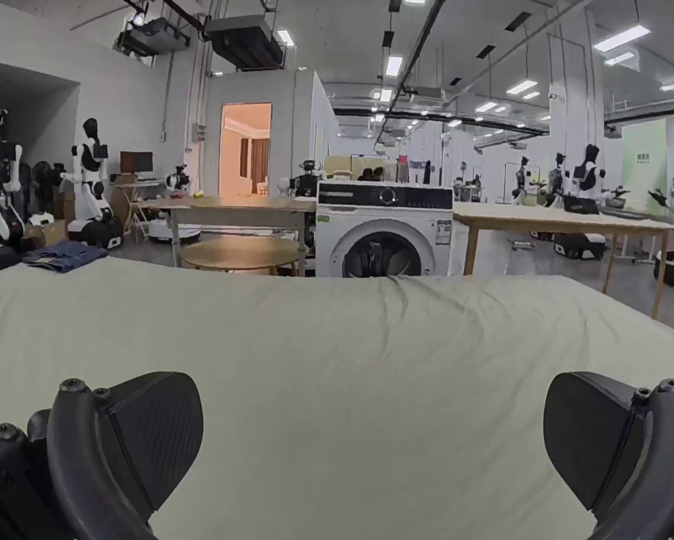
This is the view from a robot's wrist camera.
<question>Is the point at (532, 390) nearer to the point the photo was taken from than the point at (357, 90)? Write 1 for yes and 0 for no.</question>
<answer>1</answer>
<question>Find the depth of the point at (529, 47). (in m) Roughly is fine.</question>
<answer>The depth is 5.1 meters.</answer>
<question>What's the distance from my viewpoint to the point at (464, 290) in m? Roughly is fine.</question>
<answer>Somewhere near 0.8 meters.</answer>
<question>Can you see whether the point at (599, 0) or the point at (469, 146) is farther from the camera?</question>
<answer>Probably the point at (469, 146).</answer>
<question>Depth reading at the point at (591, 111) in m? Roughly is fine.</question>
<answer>The camera is 4.2 meters from the point at (591, 111).</answer>
